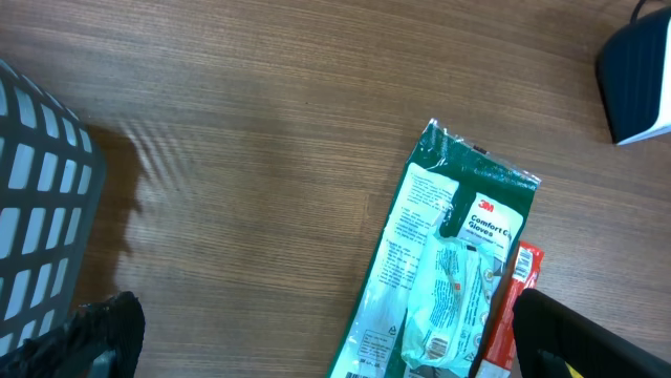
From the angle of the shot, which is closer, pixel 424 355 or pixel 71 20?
pixel 424 355

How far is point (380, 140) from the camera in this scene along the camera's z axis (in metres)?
0.333

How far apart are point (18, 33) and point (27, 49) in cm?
1.6

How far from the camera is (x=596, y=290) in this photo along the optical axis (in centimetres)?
35.6

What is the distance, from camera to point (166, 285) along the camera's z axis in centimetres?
29.4

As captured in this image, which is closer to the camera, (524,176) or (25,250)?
(25,250)

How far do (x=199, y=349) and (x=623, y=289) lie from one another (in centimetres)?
43.3

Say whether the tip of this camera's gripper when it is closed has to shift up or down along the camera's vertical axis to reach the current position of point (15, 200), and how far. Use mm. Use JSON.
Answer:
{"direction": "up", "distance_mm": 28}

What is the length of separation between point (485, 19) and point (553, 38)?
0.081m

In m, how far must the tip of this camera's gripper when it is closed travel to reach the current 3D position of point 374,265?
0.214

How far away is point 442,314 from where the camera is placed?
0.928ft

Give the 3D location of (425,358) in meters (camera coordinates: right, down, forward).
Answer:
(0.074, 0.139, 0.280)

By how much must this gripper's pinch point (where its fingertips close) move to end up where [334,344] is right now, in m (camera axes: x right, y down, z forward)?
(0.000, 0.108, 0.215)

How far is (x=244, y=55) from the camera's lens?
0.320 metres

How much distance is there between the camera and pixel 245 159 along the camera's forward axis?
1.024 feet

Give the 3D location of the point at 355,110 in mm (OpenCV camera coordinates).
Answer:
(19, -77, 332)

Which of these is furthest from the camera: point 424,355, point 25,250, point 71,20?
point 71,20

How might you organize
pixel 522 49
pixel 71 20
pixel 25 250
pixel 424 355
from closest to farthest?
pixel 25 250 < pixel 424 355 < pixel 71 20 < pixel 522 49

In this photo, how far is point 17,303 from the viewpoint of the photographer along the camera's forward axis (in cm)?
19.5

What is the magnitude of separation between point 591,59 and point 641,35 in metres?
0.063

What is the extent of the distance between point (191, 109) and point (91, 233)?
13.6cm

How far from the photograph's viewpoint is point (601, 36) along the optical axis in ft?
1.254

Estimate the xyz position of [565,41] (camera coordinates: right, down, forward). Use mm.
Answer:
(256, -165, 375)

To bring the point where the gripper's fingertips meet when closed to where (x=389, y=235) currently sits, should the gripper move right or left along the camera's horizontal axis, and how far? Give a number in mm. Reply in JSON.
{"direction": "right", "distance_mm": 49}

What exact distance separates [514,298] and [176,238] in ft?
0.923

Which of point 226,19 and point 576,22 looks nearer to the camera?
point 226,19

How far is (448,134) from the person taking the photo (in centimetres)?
34.0
